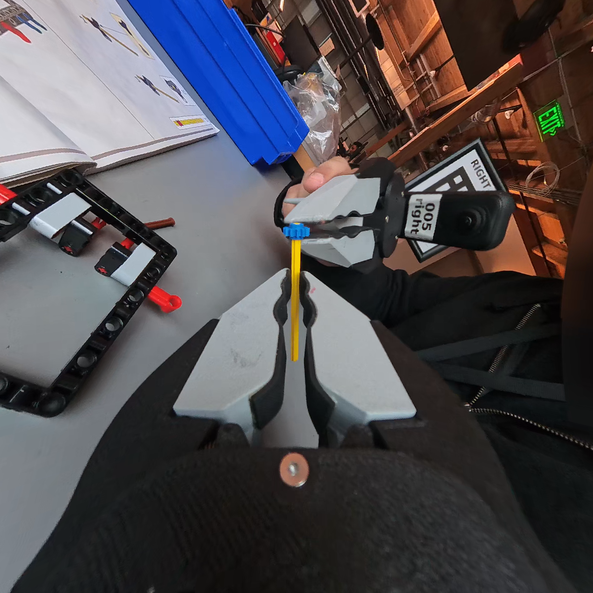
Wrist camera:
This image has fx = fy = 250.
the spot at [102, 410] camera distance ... 10 centimeters
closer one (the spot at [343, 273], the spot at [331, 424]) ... the spot at [331, 424]
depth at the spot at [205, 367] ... 8 centimeters
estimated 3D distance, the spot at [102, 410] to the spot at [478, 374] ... 28 centimeters
